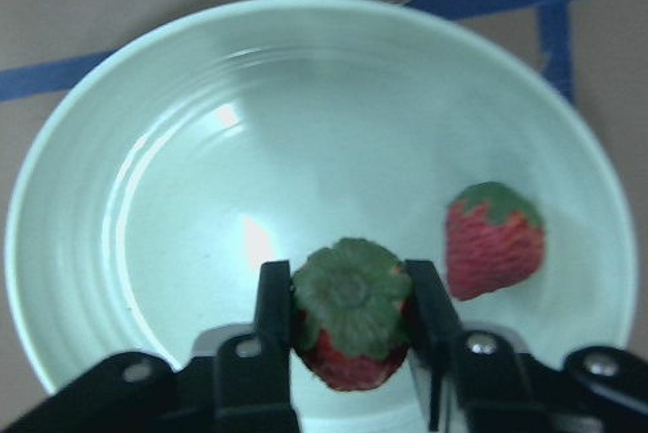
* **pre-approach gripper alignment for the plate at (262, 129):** left: 26 millimeters, up: 36 millimeters
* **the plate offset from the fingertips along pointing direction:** 46 millimeters
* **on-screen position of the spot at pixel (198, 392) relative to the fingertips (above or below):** below
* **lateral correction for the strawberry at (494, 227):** right
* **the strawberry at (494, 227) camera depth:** 185 millimeters
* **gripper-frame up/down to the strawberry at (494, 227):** up: 10 millimeters
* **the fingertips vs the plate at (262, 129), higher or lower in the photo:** lower
